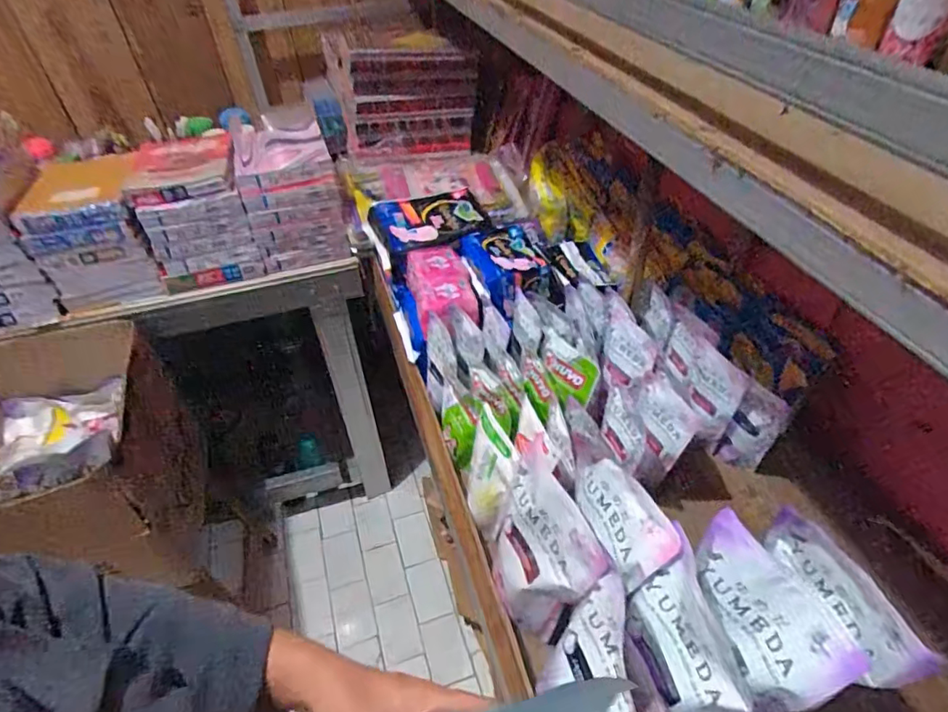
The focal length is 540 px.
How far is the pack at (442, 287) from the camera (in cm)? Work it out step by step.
Endpoints: (408, 253), (479, 321)
Physical size ≈ 14.2 cm
Size in pixels = sqrt((479 - 408)^2 + (321 - 253)^2) = 98 px
Depth = focal length * physical size / size in pixels = 540 * 14.2 / 98 = 78.2 cm
